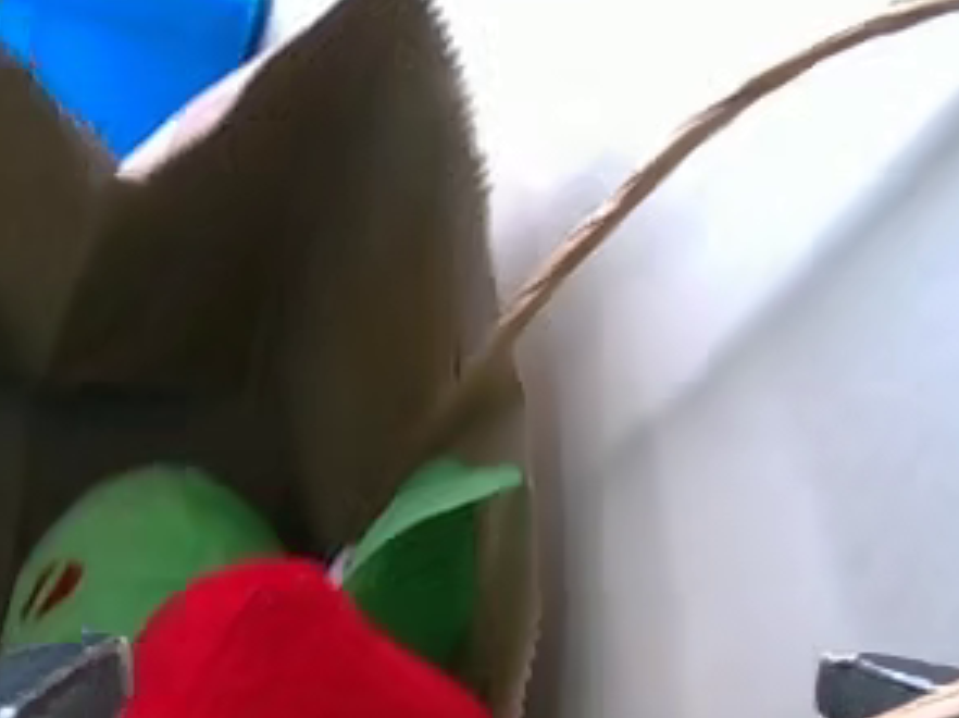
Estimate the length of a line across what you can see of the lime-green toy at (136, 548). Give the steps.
Real size ≈ 4.7 cm
Endpoints: (5, 623), (235, 493)
Size in pixels = √((235 - 5)² + (623 - 493)²) = 264 px
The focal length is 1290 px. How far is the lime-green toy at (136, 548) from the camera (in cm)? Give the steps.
Depth = focal length × real size / size in pixels = 1290 × 4.7 / 264 = 23.0 cm
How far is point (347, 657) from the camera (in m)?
0.14
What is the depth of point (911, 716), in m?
0.09
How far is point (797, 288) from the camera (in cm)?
15.4
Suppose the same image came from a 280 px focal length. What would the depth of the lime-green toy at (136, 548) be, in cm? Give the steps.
Depth = focal length × real size / size in pixels = 280 × 4.7 / 264 = 5.0 cm
